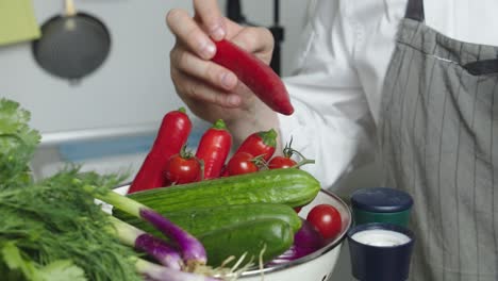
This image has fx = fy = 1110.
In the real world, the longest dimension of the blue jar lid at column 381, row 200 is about 2.3 inches.
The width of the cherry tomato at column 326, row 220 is 1.3 inches.
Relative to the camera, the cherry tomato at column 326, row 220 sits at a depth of 39.3 inches.
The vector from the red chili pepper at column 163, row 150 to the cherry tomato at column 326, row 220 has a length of 7.6 inches.
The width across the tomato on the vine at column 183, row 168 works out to 1.3 inches.
